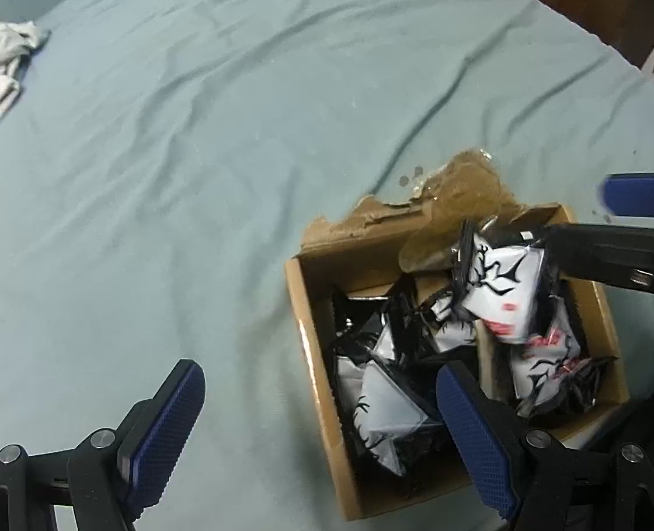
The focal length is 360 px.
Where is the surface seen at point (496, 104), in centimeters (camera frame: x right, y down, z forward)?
(16.7, -15.8, 30.0)

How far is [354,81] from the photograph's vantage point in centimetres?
31.4

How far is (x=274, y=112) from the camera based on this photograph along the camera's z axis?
0.302 meters

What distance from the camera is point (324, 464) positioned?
8.02 inches

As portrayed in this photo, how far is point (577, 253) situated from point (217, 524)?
0.271 m

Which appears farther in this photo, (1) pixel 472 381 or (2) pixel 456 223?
(2) pixel 456 223

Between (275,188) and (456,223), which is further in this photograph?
(275,188)

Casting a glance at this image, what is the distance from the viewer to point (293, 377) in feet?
0.734

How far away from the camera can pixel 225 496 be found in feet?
0.642

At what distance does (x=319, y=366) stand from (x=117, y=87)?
393mm

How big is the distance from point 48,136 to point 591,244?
0.516 metres

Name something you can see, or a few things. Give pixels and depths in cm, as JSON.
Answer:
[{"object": "deer-print snack packet", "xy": [501, 290], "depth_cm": 15.7}, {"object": "cardboard box", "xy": [309, 331], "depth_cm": 16.2}]

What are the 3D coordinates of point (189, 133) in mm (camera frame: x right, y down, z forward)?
(-125, -121, 297)

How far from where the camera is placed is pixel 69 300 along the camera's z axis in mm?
245

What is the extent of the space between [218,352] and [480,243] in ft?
0.577

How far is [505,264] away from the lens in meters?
0.160

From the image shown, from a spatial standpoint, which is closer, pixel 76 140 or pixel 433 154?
pixel 433 154

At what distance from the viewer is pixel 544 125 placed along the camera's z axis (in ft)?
0.955
